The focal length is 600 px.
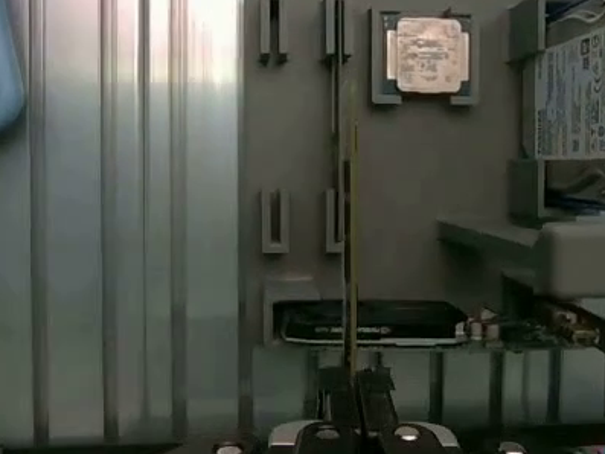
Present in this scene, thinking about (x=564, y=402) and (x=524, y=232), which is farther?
(x=564, y=402)

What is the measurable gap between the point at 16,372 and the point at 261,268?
154 millimetres

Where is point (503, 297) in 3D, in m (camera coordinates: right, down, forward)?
(0.124, 0.044, 0.369)

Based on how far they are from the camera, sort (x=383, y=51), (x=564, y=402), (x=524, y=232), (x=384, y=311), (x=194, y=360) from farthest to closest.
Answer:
(x=564, y=402) > (x=194, y=360) > (x=383, y=51) > (x=384, y=311) > (x=524, y=232)

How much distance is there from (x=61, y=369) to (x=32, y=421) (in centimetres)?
3.5

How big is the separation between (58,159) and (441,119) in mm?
225

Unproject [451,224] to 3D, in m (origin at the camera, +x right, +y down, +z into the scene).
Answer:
(0.086, -0.001, 0.345)

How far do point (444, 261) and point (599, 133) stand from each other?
0.402 feet

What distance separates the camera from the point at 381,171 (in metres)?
0.36

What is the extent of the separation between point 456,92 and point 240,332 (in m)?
0.19

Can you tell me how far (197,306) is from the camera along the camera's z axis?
1.187 ft

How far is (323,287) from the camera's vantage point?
0.36m

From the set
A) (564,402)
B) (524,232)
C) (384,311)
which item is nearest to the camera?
(524,232)

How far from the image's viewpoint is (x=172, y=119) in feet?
1.15

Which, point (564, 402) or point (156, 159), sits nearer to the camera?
point (156, 159)

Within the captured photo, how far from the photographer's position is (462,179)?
0.36 m

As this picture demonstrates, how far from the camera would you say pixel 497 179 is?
364mm

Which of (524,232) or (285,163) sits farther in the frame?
(285,163)

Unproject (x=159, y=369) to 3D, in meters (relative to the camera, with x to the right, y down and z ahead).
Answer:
(-0.085, 0.084, 0.364)

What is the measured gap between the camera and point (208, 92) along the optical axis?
1.150ft

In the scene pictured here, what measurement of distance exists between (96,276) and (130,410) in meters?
0.08

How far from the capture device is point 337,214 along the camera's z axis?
34.1 centimetres

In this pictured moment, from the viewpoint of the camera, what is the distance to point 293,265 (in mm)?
356
